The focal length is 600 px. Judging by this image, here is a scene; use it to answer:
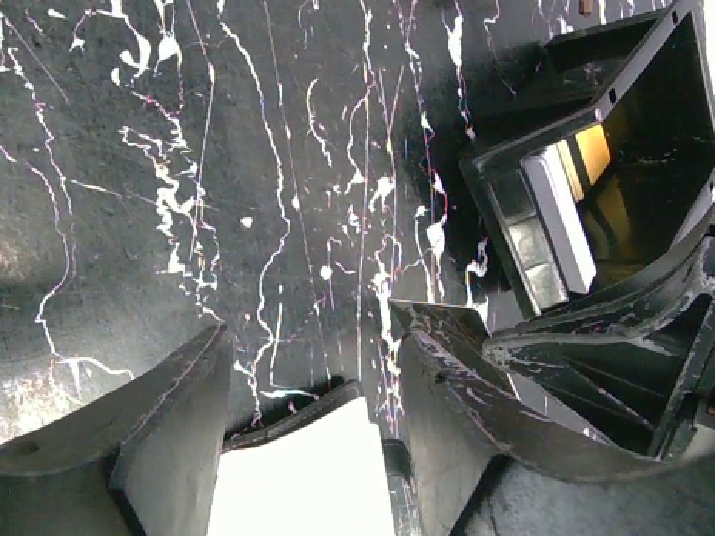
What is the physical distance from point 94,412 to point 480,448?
0.057 m

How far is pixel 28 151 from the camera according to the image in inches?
7.49

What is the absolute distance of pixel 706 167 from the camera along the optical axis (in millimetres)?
398

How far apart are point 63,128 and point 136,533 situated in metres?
0.164

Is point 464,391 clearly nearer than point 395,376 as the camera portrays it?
Yes

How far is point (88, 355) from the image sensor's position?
207 mm

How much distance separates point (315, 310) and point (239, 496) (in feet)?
0.282

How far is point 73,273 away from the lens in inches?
7.94

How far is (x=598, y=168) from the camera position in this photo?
0.435m

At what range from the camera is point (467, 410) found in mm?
94

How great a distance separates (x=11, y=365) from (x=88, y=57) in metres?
0.108

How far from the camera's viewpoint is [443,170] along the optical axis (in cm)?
33.3

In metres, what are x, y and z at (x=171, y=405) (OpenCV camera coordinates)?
(-0.029, 0.022, 0.092)

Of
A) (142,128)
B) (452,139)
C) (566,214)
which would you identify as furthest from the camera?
(452,139)

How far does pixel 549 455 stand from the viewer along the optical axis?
0.246 feet

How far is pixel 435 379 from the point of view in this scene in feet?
0.361

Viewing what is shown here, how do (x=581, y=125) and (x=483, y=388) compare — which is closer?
(x=483, y=388)

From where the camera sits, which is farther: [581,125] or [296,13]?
[581,125]

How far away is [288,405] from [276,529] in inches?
2.03

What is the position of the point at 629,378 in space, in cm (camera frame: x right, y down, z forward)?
(10.3, 4.2, 23.4)

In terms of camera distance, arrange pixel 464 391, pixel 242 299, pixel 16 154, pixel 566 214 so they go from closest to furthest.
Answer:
pixel 464 391
pixel 16 154
pixel 242 299
pixel 566 214

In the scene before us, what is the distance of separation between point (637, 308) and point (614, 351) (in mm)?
23

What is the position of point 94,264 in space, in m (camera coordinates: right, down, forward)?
(-0.093, -0.001, 0.207)
